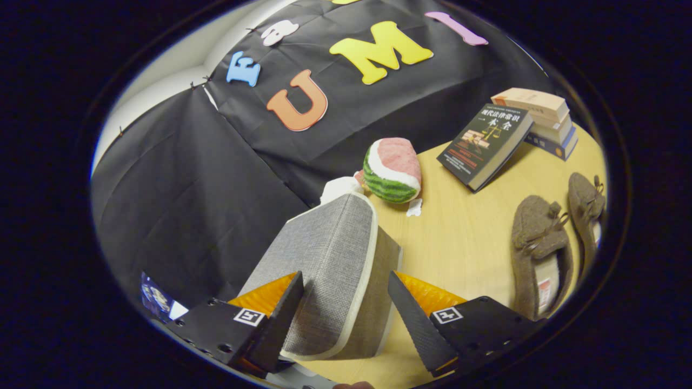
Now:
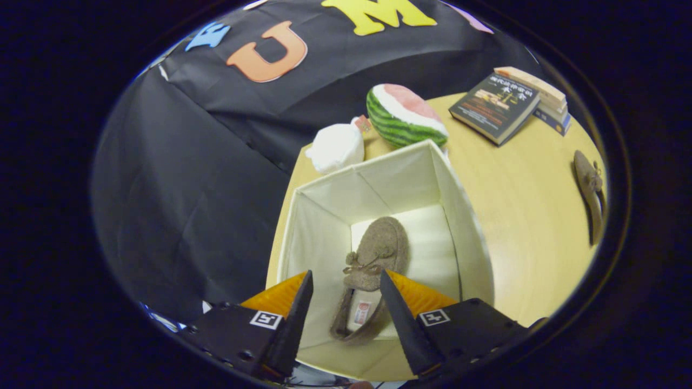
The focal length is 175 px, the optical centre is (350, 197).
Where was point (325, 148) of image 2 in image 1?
[327, 196]
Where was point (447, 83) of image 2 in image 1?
[457, 122]
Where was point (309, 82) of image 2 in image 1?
[332, 135]
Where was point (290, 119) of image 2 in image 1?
[319, 167]
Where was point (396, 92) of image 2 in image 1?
[383, 148]
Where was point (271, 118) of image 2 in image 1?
[304, 164]
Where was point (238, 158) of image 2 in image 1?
[276, 193]
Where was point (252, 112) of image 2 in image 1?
[289, 157]
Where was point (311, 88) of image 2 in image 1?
[334, 141]
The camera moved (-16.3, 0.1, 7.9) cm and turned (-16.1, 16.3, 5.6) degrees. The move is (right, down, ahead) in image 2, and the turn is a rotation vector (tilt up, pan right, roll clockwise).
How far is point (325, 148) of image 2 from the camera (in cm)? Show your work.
Match in image 1: (327, 196)
Lens distortion: too large to triangulate
Depth ≈ 39.2 cm
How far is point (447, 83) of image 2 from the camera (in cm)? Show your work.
Match in image 1: (457, 122)
Lens distortion: too large to triangulate
Depth ≈ 45.0 cm
